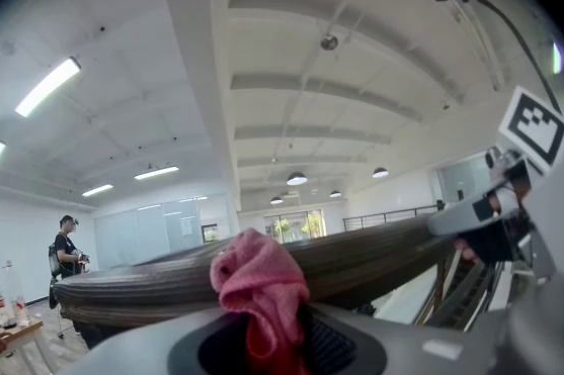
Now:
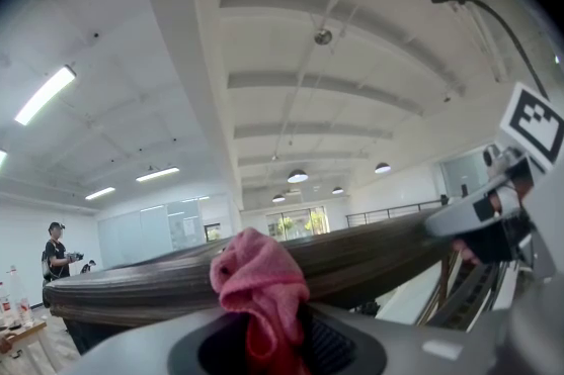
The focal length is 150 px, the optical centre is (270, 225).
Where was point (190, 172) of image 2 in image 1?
[189, 171]
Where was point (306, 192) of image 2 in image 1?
[304, 195]
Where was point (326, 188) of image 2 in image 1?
[324, 191]
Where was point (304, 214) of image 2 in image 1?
[301, 217]
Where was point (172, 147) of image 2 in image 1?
[172, 145]
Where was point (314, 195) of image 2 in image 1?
[312, 198]
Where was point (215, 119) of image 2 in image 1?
[220, 119]
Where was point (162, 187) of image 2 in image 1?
[160, 186]
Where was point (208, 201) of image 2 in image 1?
[206, 201]
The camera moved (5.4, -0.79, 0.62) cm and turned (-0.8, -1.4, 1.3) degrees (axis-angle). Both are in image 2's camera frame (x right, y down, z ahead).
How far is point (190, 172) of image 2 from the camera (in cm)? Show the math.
Match in image 1: (189, 171)
Lens distortion: too large to triangulate
Depth ≈ 442.0 cm
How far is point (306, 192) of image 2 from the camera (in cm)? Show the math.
Match in image 1: (304, 195)
Lens distortion: small
Corrected for the turn = (304, 195) rotated by (0.8, 1.4, -1.3) degrees = (307, 192)
Disparity in x = 307 - 306 = 1 px, too small to triangulate
Depth ≈ 644.3 cm
